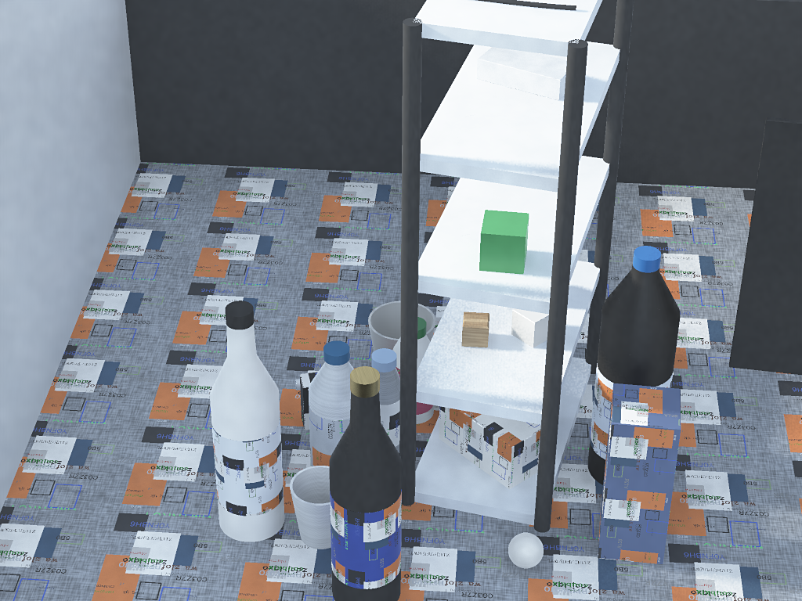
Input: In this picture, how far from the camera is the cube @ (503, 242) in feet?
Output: 5.8 ft or so.
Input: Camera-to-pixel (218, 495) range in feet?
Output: Roughly 6.2 ft from the viewpoint.
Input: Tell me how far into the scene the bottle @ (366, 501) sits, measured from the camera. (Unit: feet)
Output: That's 5.6 ft.
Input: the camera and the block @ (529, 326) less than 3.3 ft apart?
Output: No.
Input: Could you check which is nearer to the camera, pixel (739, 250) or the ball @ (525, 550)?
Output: The ball @ (525, 550) is closer to the camera.
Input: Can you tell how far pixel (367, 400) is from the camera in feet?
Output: Estimated at 5.5 ft.
